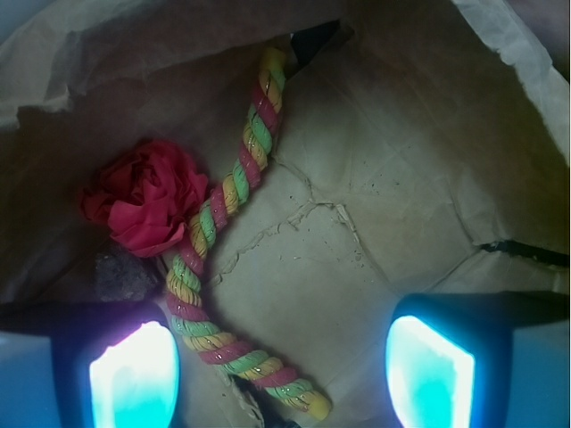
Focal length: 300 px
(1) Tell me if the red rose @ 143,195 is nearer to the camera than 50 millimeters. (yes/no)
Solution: No
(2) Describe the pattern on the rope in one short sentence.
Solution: It has twisted spiral stripes of pink, green and yellow.
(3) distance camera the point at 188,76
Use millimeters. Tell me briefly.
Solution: Depth: 142 millimeters.
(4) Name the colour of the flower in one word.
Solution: Red
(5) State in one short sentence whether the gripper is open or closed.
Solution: The gripper is open.
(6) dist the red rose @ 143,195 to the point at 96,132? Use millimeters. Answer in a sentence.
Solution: The distance is about 38 millimeters.
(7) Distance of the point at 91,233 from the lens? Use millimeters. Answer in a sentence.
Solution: I'd say 164 millimeters.
